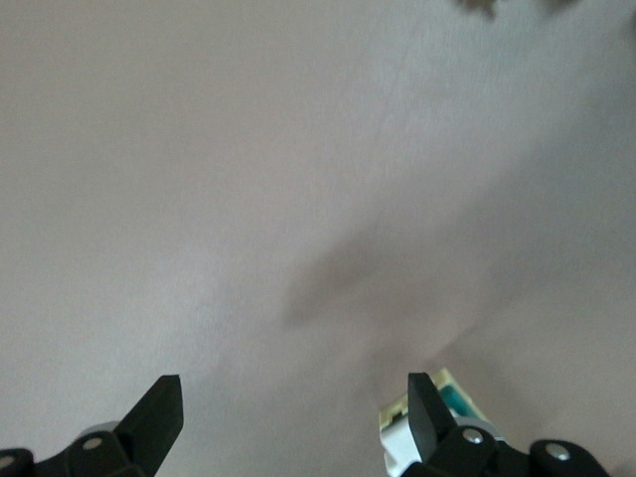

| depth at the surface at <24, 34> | 0.211 metres |
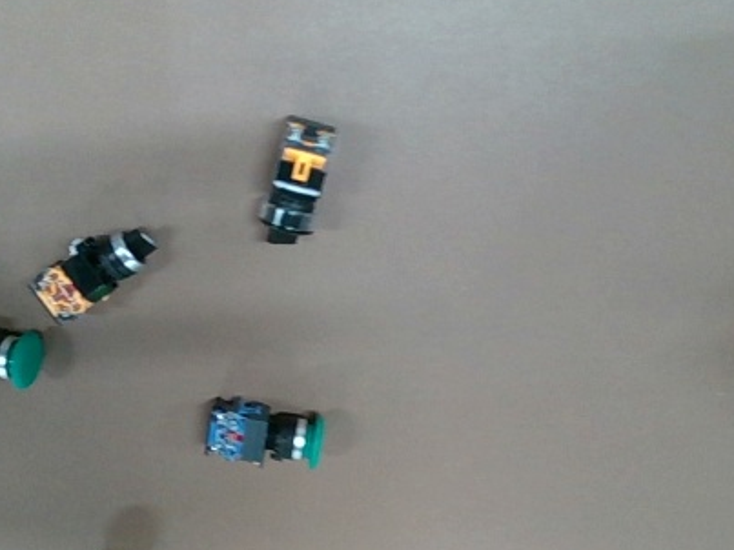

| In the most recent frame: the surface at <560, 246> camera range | 0.475 metres |
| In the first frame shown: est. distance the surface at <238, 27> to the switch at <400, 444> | 0.222 metres |
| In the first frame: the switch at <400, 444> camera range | 0.182 metres |
